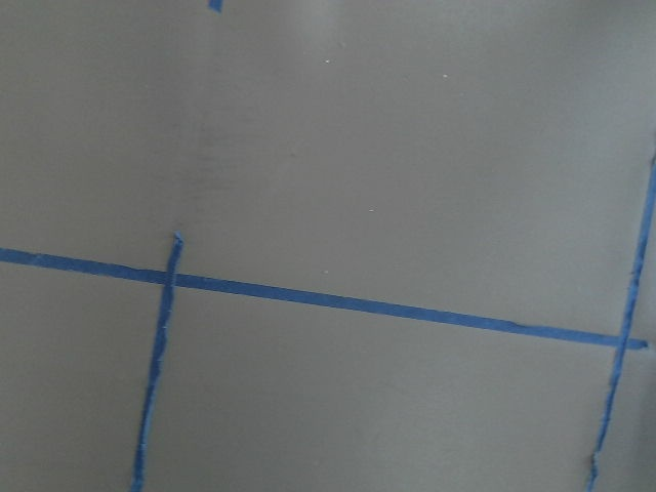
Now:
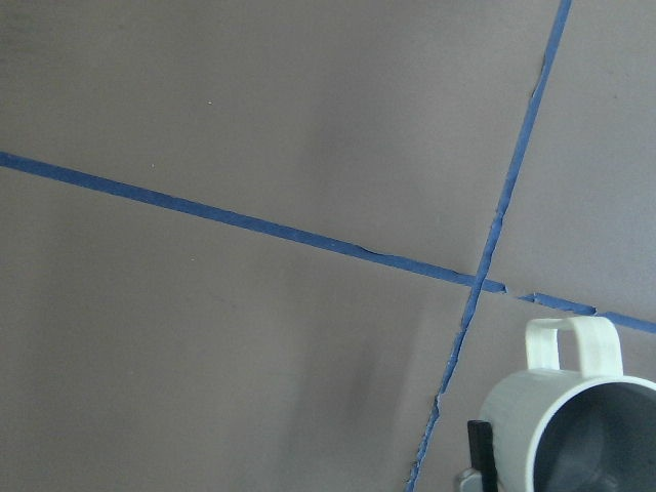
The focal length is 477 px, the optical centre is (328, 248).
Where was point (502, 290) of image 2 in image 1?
[645, 346]
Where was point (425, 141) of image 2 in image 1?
[561, 218]
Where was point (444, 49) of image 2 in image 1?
[570, 134]
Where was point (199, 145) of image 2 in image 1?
[363, 248]
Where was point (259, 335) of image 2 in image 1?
[428, 415]
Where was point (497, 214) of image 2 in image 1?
[633, 276]
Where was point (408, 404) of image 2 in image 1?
[568, 465]
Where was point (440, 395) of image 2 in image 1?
[596, 454]
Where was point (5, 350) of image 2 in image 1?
[207, 453]
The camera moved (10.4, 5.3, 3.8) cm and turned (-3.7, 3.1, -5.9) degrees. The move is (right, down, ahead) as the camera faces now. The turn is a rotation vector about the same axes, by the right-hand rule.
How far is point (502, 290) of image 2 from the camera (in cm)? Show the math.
Match in image 1: (645, 346)
Lens distortion: small
With the camera's turn undone = (645, 346) rotated by (3.7, -3.1, 5.9) degrees = (596, 341)
Disparity in x = 596 - 502 = 94 px
Pixels from centre = 596 - 328 = 268 px
Depth = (focal length * move right - pixels from centre * move ahead) / disparity = (477 * 10.4 - 268 * 3.8) / 94 = (4960.8 - 1018.4) / 94 = 3942.4 / 94 = 41.9 cm
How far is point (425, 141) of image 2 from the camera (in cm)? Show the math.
Match in image 1: (561, 218)
Lens distortion: small
With the camera's turn undone = (561, 218) rotated by (3.7, -3.1, 5.9) degrees = (534, 210)
Disparity in x = 534 - 425 = 109 px
Pixels from centre = 534 - 328 = 206 px
Depth = (focal length * move right - pixels from centre * move ahead) / disparity = (477 * 10.4 - 206 * 3.8) / 109 = (4960.8 - 782.8) / 109 = 4178 / 109 = 38.3 cm
